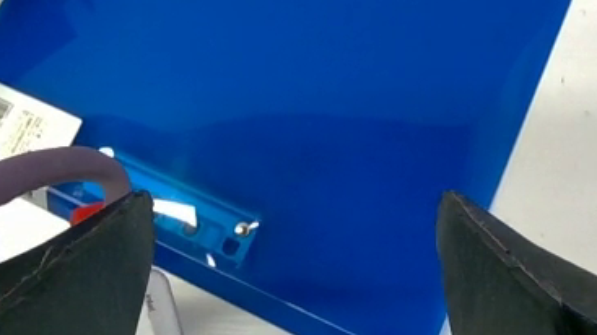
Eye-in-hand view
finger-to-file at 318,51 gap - 0.22m.
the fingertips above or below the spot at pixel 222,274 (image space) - Above.
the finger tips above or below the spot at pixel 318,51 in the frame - Below.
